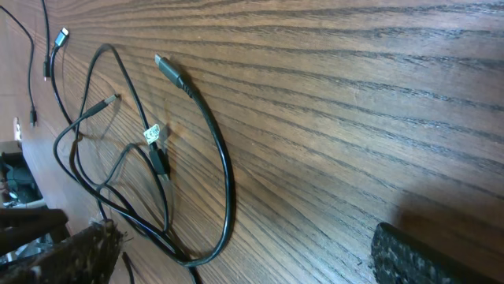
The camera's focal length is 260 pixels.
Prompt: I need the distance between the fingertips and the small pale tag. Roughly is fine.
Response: About 14 cm straight-line.

